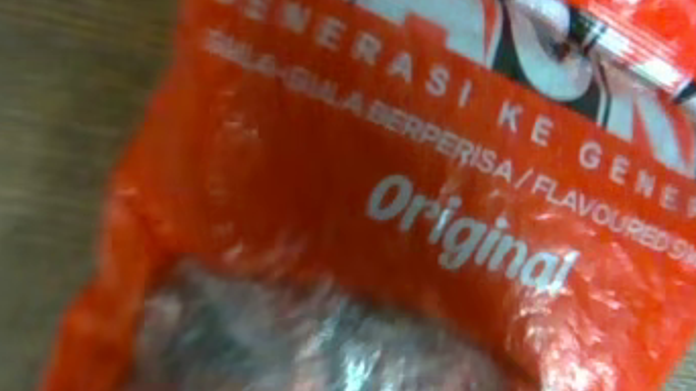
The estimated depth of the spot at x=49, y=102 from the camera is 10.6 centimeters.
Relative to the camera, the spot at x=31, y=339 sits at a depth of 11.5 centimeters.
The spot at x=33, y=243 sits 11.1 centimeters from the camera.
